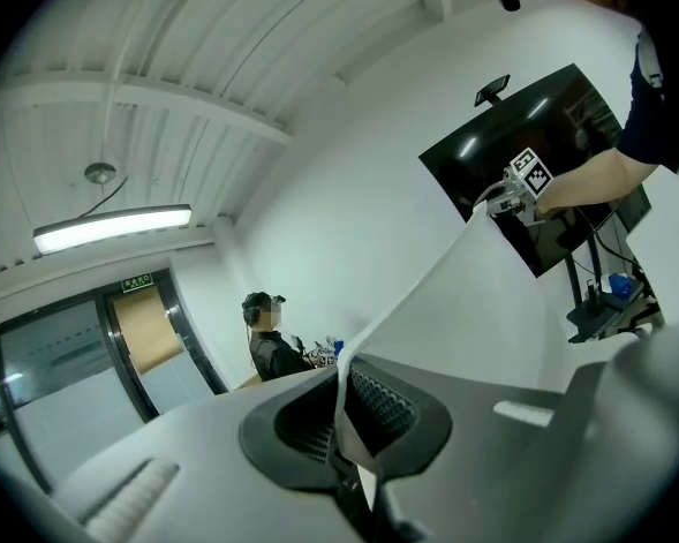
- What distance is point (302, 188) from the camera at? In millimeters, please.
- ~1429 mm
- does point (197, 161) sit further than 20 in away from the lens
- yes
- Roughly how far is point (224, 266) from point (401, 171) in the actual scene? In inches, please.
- ~87.8 in
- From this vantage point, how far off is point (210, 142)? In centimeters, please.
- ~101.9 cm
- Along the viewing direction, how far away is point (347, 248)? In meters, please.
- ~1.374 m
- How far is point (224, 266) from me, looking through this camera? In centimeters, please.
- ~200.1 cm
